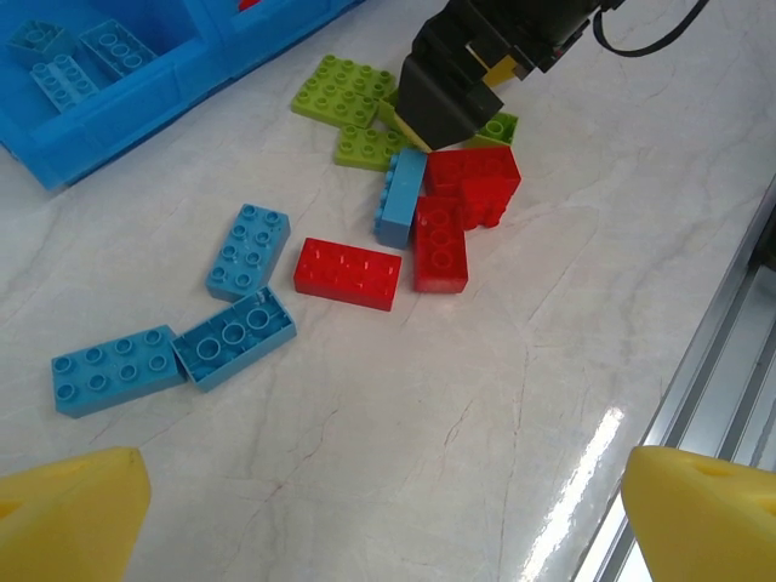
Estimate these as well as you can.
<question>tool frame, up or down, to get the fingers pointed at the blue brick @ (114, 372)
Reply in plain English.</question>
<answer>For pointing at the blue brick @ (114, 372), the required vertical shift in the tool frame is down.</answer>
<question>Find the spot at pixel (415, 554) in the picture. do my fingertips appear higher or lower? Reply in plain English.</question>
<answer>The fingertips are higher in the picture.</answer>
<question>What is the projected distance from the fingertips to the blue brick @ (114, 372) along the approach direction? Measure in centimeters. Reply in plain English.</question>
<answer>The along-axis distance from the fingertips to the blue brick @ (114, 372) works out to 14.7 centimeters.</answer>
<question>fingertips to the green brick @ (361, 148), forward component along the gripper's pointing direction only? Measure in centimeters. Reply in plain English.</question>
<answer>The axial distance from the jaws to the green brick @ (361, 148) is 29.6 centimeters.</answer>
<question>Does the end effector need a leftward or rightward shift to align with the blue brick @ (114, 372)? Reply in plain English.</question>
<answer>Compared with the jaws, the blue brick @ (114, 372) is off to the left.</answer>
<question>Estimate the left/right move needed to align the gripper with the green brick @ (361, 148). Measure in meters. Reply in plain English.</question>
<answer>I need to move sideways to line up with the green brick @ (361, 148), and the move is 0.014 meters left.</answer>
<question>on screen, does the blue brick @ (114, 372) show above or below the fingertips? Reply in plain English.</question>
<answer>The blue brick @ (114, 372) appears above the fingertips in the camera image.</answer>
